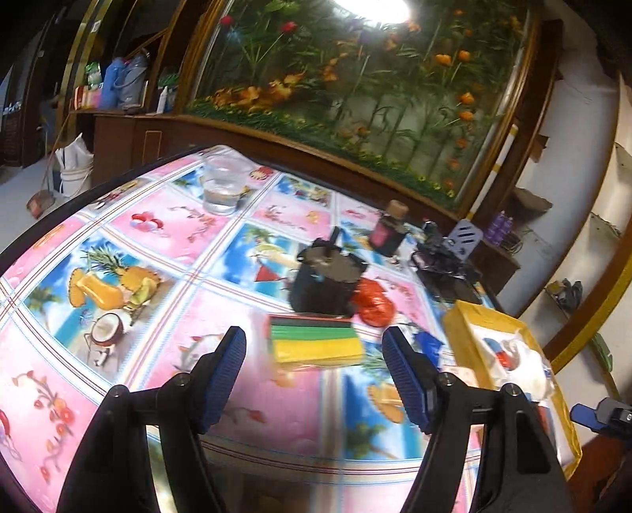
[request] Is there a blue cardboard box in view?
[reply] no
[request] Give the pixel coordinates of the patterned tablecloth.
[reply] (130,252)
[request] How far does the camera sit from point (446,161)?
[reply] approximately 121.7 cm
